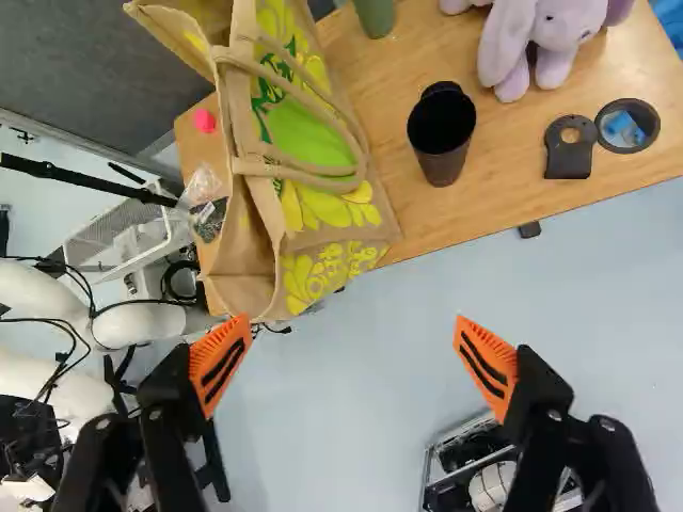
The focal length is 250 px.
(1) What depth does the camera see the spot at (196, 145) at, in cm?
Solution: It's roughly 72.1 cm from the lens.
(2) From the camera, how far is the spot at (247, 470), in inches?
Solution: Around 54.5 in.
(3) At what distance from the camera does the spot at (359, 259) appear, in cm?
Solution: That's 46.2 cm.
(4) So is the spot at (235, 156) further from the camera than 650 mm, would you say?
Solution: no
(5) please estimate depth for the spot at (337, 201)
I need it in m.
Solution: The depth is 0.433 m.
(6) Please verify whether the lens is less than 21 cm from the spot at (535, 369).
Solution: yes
